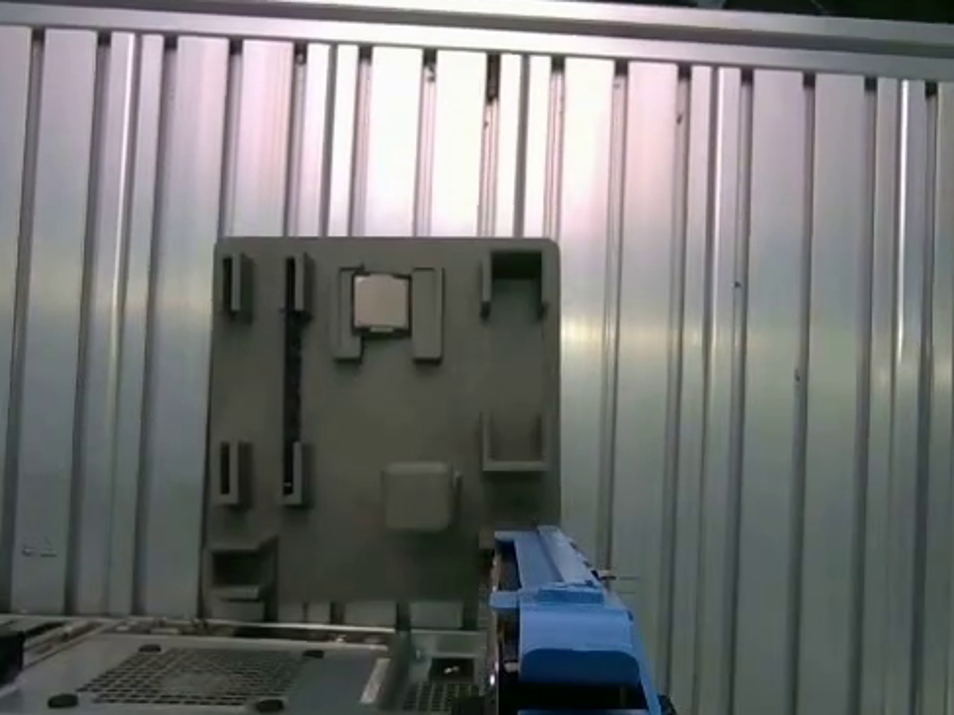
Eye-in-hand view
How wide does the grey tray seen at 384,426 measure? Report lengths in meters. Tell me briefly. Width-wise, the grey tray seen at 384,426 comes in at 0.208 m.
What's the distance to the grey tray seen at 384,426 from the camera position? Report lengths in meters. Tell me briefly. The camera is separated from the grey tray seen at 384,426 by 0.463 m.
